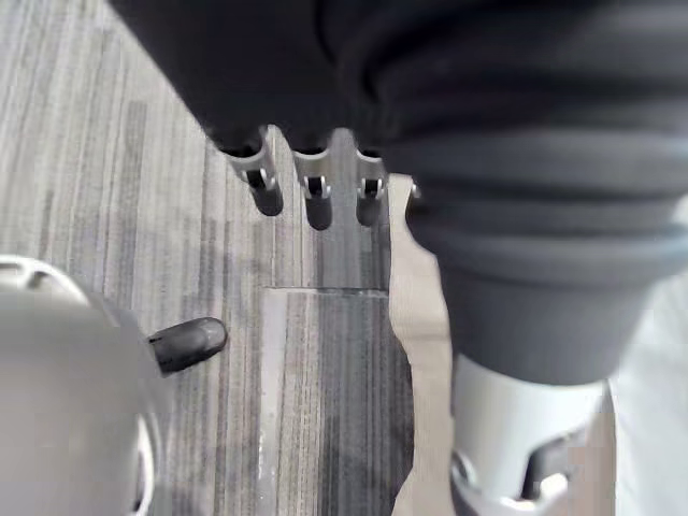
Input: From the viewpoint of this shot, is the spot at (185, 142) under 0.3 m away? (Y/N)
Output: N
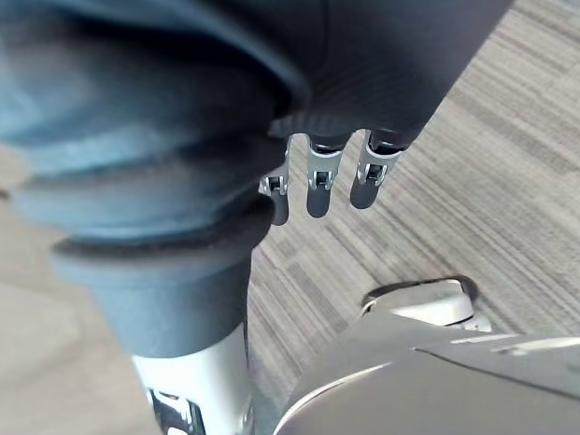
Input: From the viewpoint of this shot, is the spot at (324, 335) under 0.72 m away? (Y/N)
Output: Y
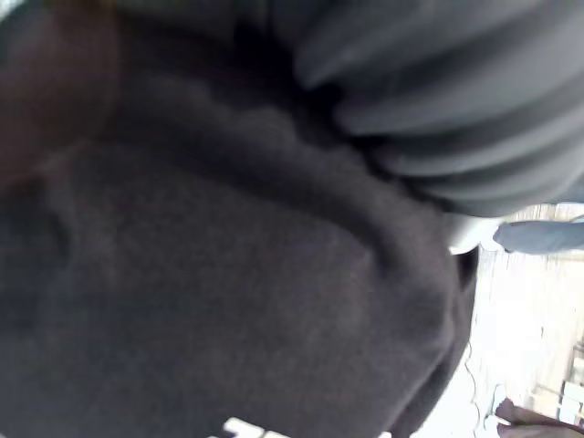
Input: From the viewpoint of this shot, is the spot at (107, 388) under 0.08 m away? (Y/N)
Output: Y
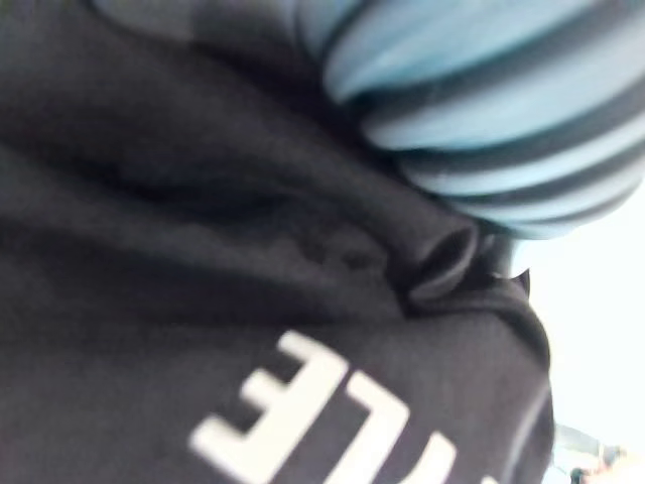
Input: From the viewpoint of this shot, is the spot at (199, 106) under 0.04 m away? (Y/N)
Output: N
